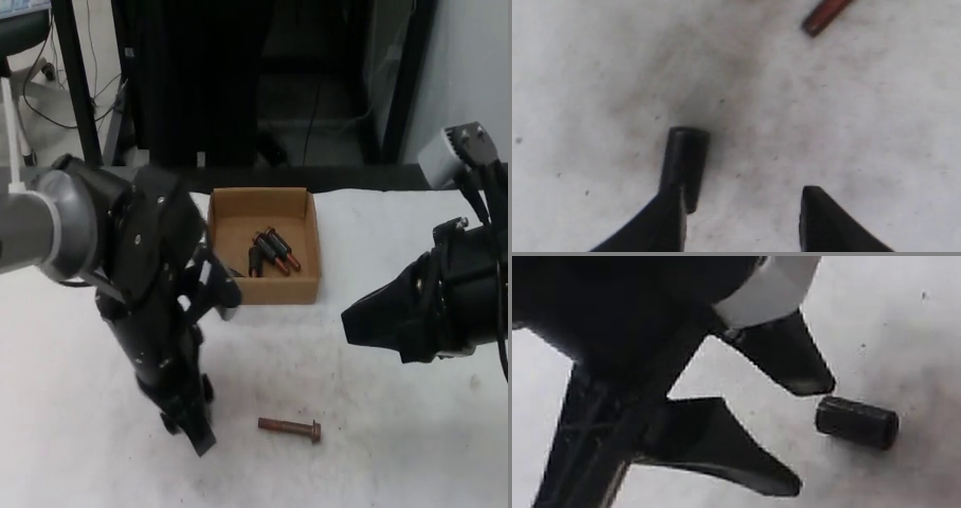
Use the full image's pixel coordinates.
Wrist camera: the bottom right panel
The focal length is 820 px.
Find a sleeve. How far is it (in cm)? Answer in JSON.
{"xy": [857, 424], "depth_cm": 36.0}
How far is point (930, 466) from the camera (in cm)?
35.3
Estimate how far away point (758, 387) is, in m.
0.409
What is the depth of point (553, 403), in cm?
46.4
